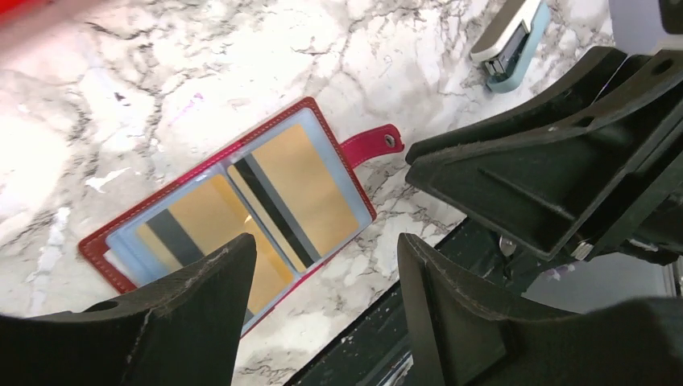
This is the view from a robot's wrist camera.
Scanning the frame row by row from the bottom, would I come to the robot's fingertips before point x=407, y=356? No
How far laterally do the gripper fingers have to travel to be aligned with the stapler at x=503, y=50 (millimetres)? Right 154 mm
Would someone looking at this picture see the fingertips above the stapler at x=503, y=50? No
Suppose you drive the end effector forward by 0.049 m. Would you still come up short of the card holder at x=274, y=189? Yes
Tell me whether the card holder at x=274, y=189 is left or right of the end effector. Left
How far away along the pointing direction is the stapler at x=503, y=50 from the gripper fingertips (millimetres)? 223 mm
